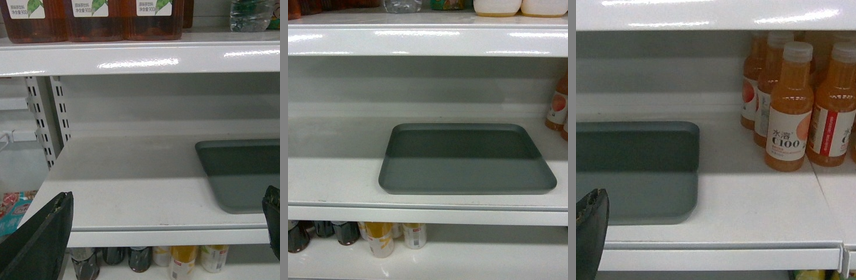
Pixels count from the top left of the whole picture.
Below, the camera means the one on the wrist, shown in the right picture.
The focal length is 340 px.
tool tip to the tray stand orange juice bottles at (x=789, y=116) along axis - 14.1 inches
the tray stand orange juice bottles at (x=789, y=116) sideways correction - 4.0 inches to the right
